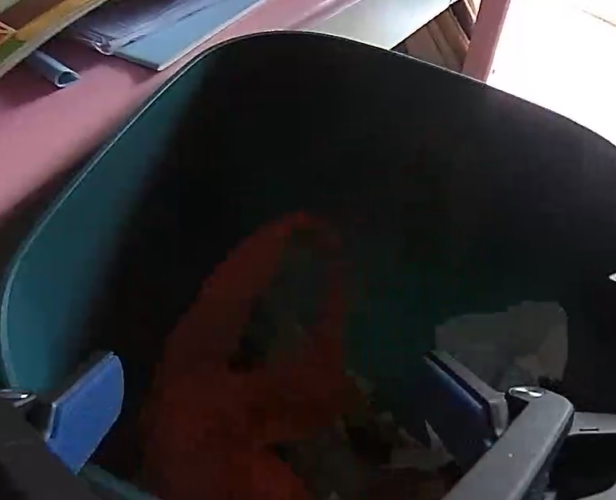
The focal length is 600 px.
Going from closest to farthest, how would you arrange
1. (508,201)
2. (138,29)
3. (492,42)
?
1. (138,29)
2. (508,201)
3. (492,42)

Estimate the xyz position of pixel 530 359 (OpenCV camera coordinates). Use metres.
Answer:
(0.113, 0.056, 0.286)

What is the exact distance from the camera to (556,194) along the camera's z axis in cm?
27.6

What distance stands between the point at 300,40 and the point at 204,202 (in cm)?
9.1

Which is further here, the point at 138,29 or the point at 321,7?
the point at 321,7

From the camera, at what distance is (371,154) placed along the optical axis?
0.301m

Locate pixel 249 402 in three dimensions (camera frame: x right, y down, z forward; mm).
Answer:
(-28, 74, 281)

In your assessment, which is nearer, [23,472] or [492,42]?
[23,472]

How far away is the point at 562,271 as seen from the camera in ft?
0.936

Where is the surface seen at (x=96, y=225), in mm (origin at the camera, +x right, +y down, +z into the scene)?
(-76, -8, 205)

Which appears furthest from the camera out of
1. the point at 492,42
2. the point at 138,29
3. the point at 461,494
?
the point at 492,42

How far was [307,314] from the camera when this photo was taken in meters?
0.308

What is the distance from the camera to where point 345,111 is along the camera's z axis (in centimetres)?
29.0

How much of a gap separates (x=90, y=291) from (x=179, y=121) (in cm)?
8.1

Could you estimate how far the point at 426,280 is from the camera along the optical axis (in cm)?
31.9

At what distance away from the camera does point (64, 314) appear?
192mm

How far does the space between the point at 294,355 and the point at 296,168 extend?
0.096 metres

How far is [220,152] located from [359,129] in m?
0.071

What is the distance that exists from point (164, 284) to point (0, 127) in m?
0.106

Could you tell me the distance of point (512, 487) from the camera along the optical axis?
71 millimetres

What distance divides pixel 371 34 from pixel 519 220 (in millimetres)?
194

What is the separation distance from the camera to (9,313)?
0.150 meters
